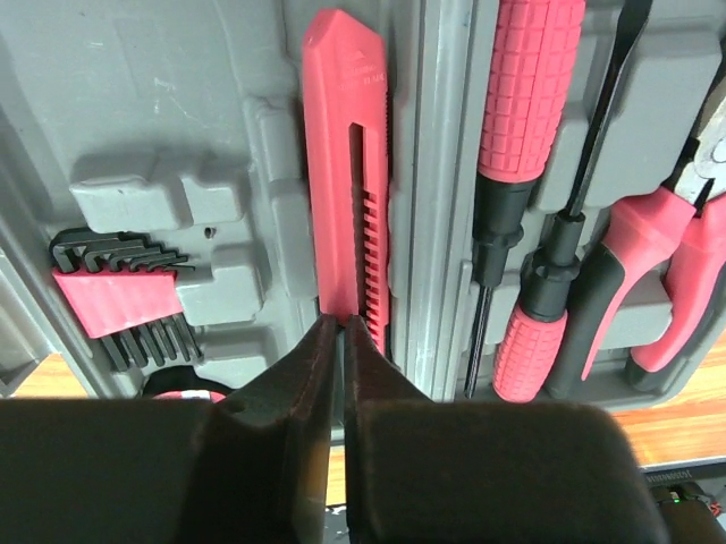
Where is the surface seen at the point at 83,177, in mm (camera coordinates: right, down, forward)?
(-77, -25, 121)

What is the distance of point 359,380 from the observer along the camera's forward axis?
0.090 meters

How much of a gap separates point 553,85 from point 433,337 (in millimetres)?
93

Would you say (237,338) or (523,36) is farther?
(237,338)

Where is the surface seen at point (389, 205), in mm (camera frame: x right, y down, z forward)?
(9, -19, 131)

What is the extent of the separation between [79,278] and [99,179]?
0.036m

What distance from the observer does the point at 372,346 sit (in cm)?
11.4

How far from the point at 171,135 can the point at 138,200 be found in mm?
23

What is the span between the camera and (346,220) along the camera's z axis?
12.1 cm

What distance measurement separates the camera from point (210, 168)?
13.3cm

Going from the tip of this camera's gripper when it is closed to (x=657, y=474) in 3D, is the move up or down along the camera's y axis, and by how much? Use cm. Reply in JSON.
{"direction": "down", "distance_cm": 12.9}

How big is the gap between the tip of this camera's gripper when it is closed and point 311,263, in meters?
0.024

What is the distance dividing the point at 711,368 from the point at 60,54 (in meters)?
0.323

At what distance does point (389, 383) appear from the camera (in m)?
0.089

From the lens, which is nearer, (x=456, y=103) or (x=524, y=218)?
(x=456, y=103)

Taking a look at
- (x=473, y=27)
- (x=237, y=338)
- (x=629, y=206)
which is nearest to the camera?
(x=473, y=27)

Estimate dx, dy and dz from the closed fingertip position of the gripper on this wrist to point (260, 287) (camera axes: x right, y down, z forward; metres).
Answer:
(-0.028, -0.013, 0.004)

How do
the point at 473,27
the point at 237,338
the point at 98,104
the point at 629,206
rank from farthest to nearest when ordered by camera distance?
the point at 237,338 > the point at 629,206 > the point at 98,104 > the point at 473,27

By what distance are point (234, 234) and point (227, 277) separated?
1.4 centimetres

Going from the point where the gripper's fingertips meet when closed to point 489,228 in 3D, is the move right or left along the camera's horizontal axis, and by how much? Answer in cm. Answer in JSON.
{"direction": "right", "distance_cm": 4.8}

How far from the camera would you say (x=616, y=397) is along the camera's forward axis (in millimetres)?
201

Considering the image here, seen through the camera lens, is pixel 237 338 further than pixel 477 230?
Yes

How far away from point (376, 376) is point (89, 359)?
118 millimetres

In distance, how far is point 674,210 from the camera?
0.138 meters

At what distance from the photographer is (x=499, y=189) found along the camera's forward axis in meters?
0.130

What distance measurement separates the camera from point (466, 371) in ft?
0.612

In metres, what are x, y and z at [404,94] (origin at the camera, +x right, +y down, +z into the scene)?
(0.011, -0.045, 0.113)
